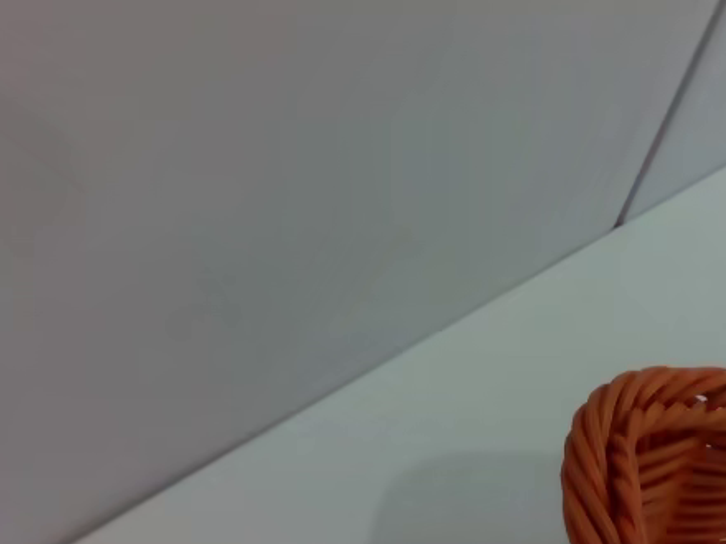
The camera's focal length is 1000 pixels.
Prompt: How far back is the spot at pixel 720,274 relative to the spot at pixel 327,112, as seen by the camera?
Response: ~0.16 meters

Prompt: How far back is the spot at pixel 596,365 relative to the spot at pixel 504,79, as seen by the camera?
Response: ~0.09 meters

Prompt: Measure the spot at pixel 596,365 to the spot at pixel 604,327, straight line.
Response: ~0.02 meters

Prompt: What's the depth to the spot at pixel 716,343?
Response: ~0.35 meters

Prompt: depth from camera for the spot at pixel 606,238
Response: ~0.38 meters

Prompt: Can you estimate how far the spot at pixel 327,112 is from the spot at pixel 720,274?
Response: ~0.22 meters

